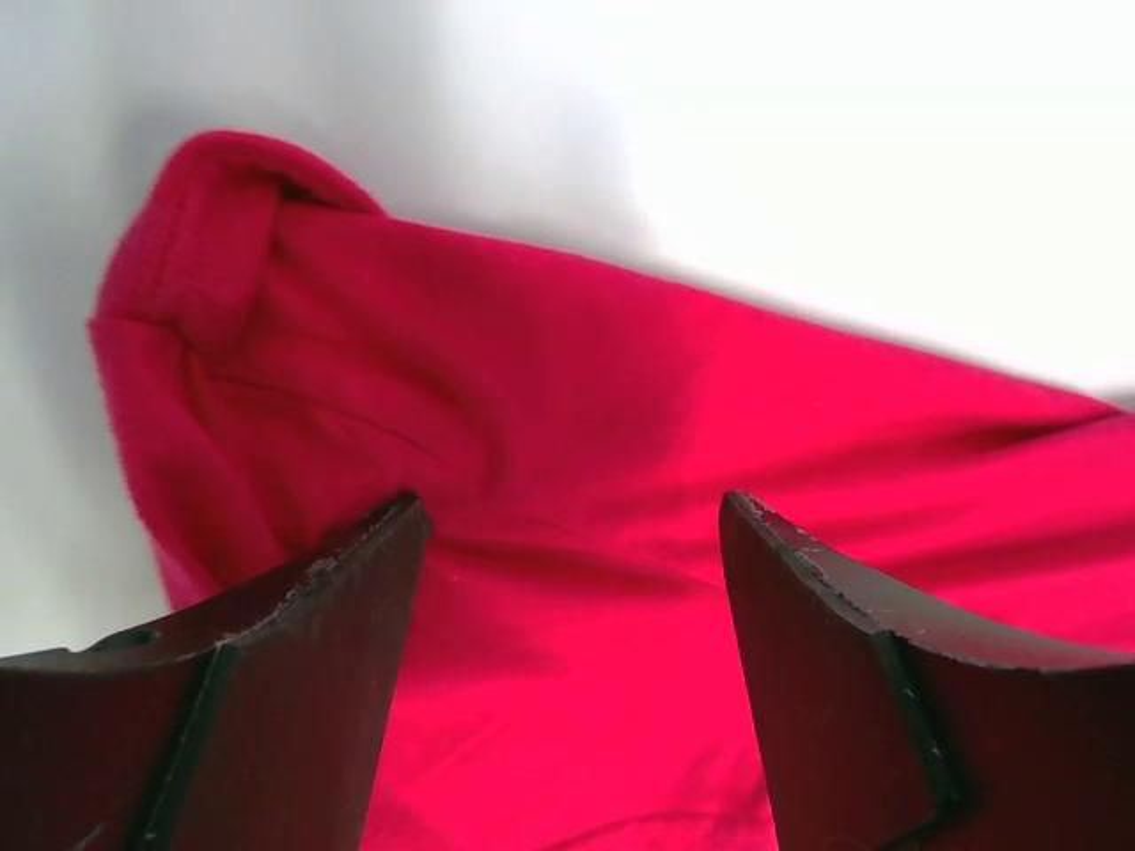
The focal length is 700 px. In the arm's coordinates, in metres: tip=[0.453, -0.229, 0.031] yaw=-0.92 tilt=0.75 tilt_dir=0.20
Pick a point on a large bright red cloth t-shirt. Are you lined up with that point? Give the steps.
Large bright red cloth t-shirt: pixel (586, 408)
Spot straight below the gripper: (545, 496)
Offset right in the image ≈ 0.009 m
Offset up in the image ≈ 0.021 m
Image right, in the arm's axes = (cos(yaw), sin(yaw)) = (cos(-0.92), sin(-0.92)) = (0.606, -0.796)
Image up, in the arm's axes = (-sin(yaw), cos(yaw)) = (0.796, 0.606)
Move = offset right × image right + offset up × image up = 0.009 × (0.606, -0.796) + 0.021 × (0.796, 0.606) = (0.022, 0.006) m
New position = tip + move = (0.453, -0.229) + (0.022, 0.006) = (0.475, -0.223) m
Length of the move = √(0.022² + 0.006²) = 0.023 m
Lined up (within 0.02 m)? 0.023 ≥ 0.02, so no
